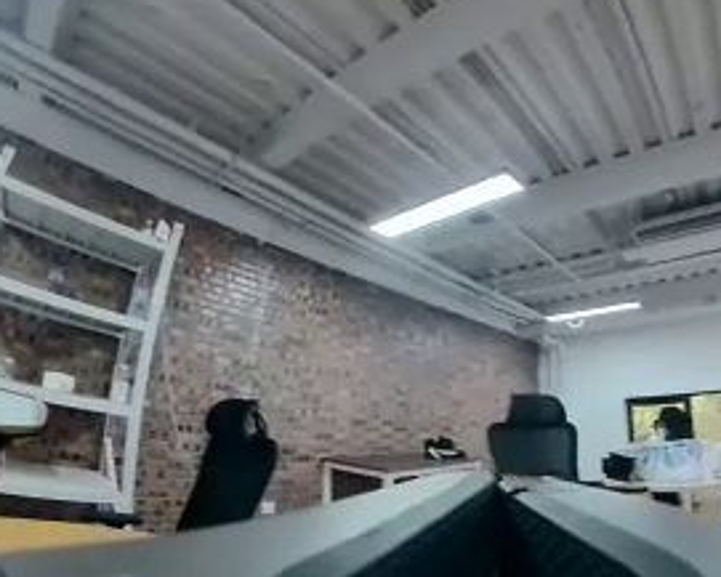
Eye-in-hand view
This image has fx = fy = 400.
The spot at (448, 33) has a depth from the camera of 1.64 metres.
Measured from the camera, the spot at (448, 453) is 3.40 metres away.
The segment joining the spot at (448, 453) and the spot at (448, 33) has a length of 3.20 metres.
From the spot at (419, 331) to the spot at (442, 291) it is 0.65 metres.
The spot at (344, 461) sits 3.20 metres from the camera.
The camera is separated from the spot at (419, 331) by 4.40 metres.
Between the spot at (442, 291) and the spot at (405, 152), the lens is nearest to the spot at (405, 152).
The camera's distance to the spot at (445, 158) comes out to 2.93 metres.
